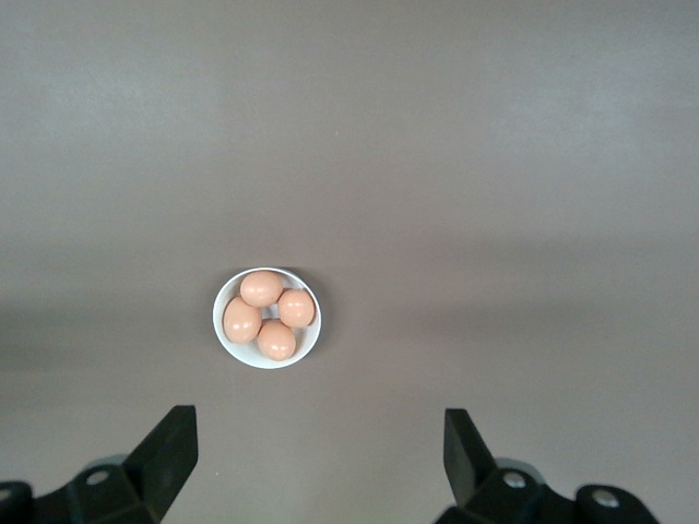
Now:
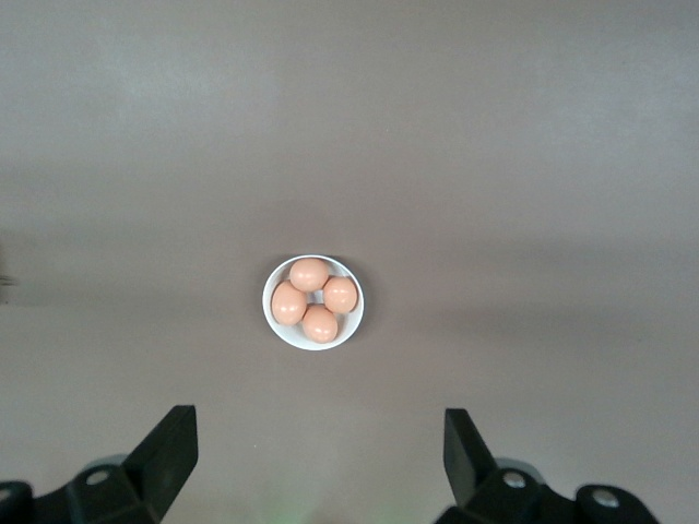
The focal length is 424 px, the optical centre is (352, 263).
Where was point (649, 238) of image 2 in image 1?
[609, 233]
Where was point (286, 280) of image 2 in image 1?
[237, 295]
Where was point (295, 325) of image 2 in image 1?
[250, 343]
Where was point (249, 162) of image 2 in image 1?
[192, 171]
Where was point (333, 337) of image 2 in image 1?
[291, 354]
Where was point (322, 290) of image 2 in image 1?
[277, 304]
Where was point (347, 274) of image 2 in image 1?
[303, 286]
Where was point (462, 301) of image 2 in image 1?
[425, 308]
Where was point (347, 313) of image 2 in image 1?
[306, 327]
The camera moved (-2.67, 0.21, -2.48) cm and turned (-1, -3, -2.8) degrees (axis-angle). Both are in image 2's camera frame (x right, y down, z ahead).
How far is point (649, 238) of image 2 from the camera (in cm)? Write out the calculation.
Match in image 1: (609, 233)
Lens distortion: small
With the camera's turn undone = (609, 233) rotated by (1, 3, 2.8) degrees = (642, 238)
Parallax in x = 642 − 649 = -7 px, too small to triangulate
Depth ≈ 50.9 cm
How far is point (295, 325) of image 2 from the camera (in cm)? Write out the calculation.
Match in image 1: (250, 343)
Lens distortion: small
With the camera's turn undone = (250, 343) rotated by (1, 3, 2.8) degrees = (270, 330)
Parallax in x = 270 − 295 = -25 px
Pixels from centre = 270 − 352 = -82 px
Depth = (focal length × move right − pixels from centre × move ahead) ÷ parallax = (424 × (-2.67) − (-82) × (-2.48)) ÷ (-25) = (-1132.08 − 203.36) ÷ (-25) = -1335.44 ÷ (-25) = 53.4 cm
